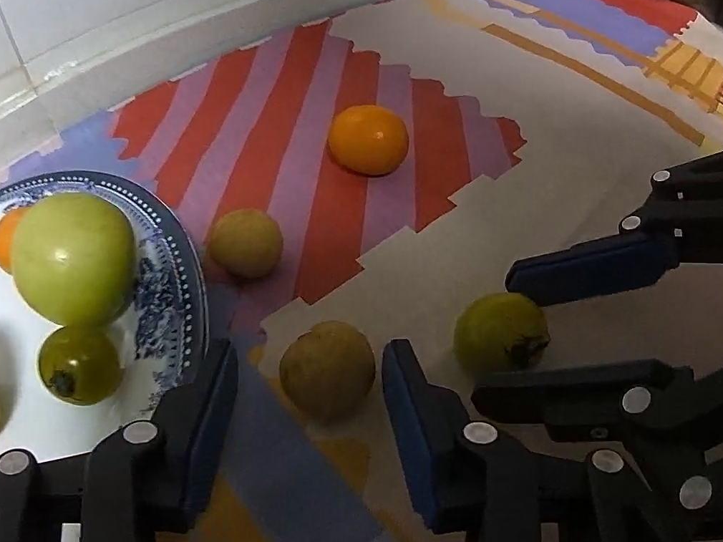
Q1. What width must the gripper clear to close on the orange at (368,141) (inches)?
A1. 1.4

Q2. Say which is nearer to the lens: the large yellow-green fruit at (73,245) or the orange at (368,141).
A2. large yellow-green fruit

